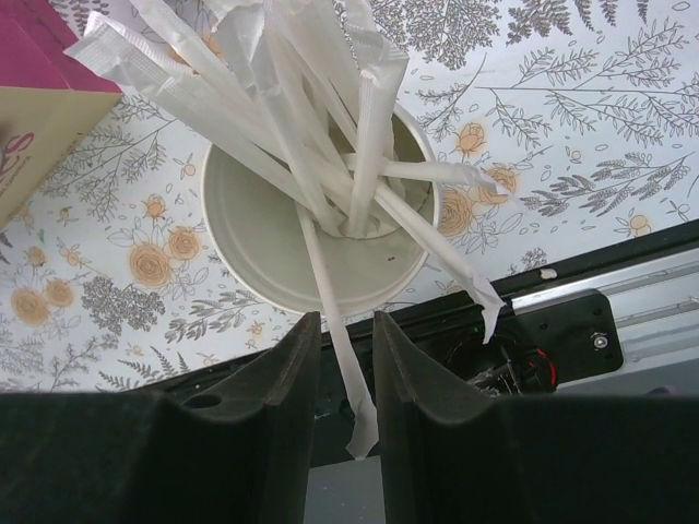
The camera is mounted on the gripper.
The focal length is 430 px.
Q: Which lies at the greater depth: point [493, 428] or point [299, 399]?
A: Point [299, 399].
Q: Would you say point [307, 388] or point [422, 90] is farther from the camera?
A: Point [422, 90].
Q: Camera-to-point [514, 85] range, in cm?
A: 29.1 cm.
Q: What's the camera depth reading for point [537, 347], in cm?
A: 34.3 cm.
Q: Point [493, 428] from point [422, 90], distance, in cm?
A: 30.0 cm.
